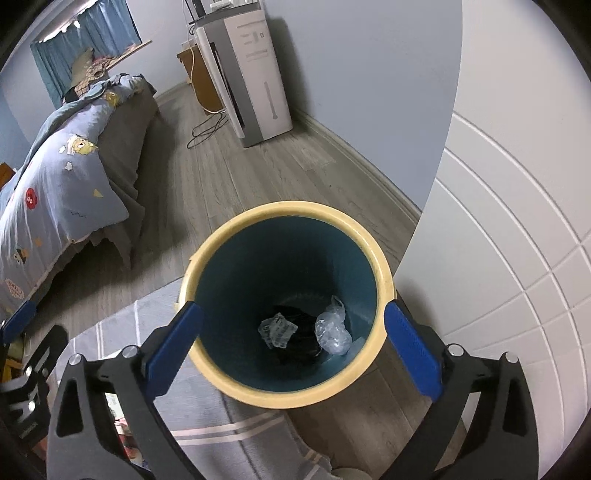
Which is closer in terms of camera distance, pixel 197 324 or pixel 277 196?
pixel 197 324

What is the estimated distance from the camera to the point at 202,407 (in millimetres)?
211

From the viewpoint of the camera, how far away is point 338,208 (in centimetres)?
63.5

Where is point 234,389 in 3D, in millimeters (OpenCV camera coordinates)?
(-60, 153, 194)

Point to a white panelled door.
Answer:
[517,221]

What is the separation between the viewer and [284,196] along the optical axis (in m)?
0.699

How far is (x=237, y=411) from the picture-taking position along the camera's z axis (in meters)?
0.209

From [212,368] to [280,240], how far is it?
0.215 meters

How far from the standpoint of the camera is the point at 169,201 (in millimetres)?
820

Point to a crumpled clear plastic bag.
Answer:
(332, 328)

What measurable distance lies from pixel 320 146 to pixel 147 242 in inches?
29.45

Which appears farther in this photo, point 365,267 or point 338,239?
point 338,239

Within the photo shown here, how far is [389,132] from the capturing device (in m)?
0.459

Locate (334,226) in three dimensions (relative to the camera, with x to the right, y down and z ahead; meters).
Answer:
(0.055, -0.020, 0.293)

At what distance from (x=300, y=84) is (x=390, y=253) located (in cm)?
69.4

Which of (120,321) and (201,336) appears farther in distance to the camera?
(120,321)

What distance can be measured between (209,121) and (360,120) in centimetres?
104.2

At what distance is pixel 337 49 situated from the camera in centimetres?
42.2

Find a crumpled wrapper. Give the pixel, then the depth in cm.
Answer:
(277, 330), 43.9 cm

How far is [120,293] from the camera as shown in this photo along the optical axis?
62.0cm
